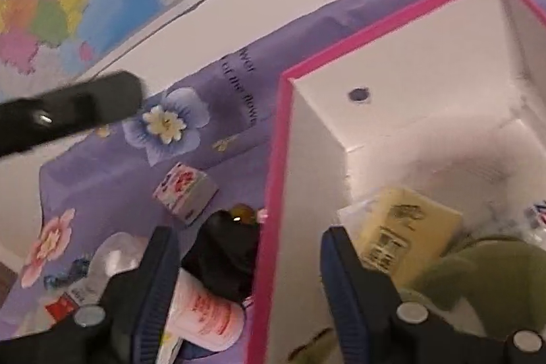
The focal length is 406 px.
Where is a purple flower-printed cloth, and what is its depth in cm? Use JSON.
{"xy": [366, 11], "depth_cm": 39.9}
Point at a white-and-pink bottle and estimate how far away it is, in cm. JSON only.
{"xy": [207, 314], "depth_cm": 25.9}
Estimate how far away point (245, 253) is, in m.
0.277
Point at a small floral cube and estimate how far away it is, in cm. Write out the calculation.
Position in the image: (183, 191)
Edges: (169, 212), (202, 171)
Size in pixels = sqrt((202 - 169)^2 + (212 - 171)^2) = 53 px
Actual size ≈ 5.6 cm
Distance from the camera = focal length * actual size / size in pixels = 406 * 5.6 / 53 = 42.9 cm
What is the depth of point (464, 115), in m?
0.281
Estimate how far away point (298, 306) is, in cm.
18.8
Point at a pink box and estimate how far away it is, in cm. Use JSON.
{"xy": [276, 185], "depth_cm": 22.1}
